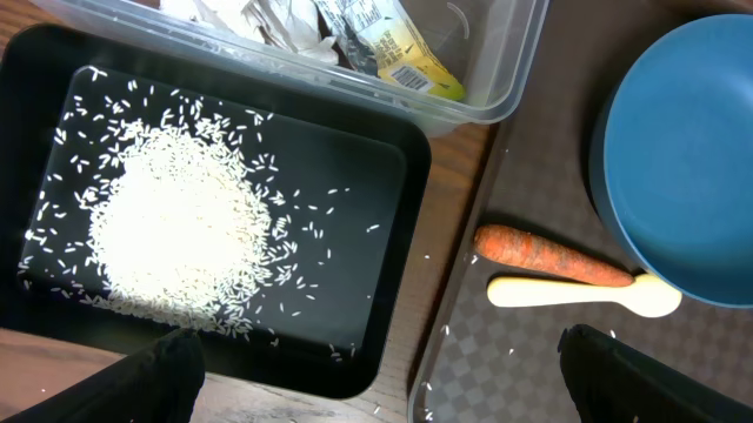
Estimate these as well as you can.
To be level with the carrot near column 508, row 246, the gripper must still advance sixteen centimetres.
To be in line with the carrot, the fingertips should slide nine centimetres right.
